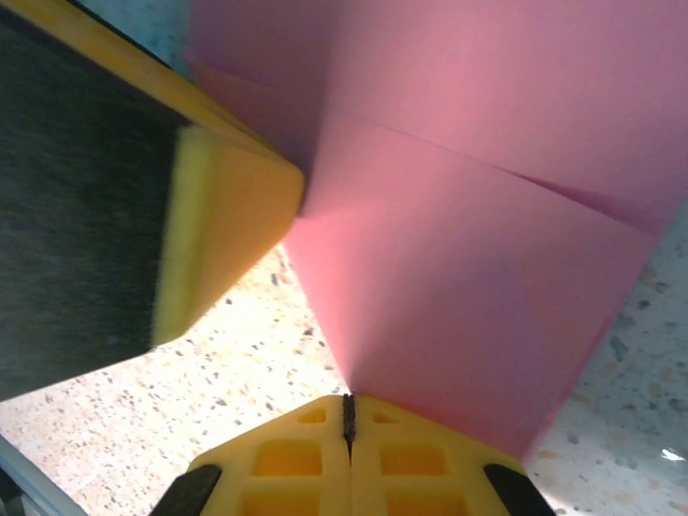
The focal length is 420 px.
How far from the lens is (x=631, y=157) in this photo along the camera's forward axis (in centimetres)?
6.2

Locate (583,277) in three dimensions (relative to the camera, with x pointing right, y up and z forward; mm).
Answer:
(39, -3, 69)

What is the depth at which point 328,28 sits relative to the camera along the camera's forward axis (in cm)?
7.8

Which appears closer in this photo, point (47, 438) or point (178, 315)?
point (178, 315)

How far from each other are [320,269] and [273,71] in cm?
4.3

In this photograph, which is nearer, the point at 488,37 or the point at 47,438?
the point at 488,37

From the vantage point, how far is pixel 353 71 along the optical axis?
0.078 metres

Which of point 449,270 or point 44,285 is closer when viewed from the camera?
point 44,285

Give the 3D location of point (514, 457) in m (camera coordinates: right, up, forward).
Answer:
(0.034, -0.039, 0.084)

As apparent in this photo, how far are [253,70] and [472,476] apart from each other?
0.086 m

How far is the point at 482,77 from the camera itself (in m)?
0.068

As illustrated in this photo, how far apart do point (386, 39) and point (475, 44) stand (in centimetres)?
1.6

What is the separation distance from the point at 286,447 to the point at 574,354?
52 millimetres

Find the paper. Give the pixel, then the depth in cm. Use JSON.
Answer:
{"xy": [484, 215], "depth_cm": 7.3}

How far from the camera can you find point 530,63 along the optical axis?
0.211 feet

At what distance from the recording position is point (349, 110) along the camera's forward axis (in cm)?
8.1

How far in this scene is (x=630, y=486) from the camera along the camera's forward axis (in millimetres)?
77

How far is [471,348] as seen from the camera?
0.081 meters
